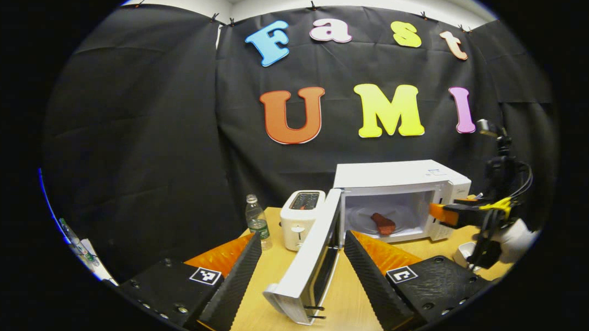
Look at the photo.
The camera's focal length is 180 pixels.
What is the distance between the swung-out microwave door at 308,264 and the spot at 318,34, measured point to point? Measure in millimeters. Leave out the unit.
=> 1049
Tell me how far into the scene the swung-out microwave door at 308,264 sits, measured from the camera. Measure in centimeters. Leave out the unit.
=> 17.2
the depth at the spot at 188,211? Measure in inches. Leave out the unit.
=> 27.2
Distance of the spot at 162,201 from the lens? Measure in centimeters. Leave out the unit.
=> 59.5
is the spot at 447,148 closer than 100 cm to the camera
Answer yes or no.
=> yes
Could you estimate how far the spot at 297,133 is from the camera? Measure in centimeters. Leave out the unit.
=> 78.2
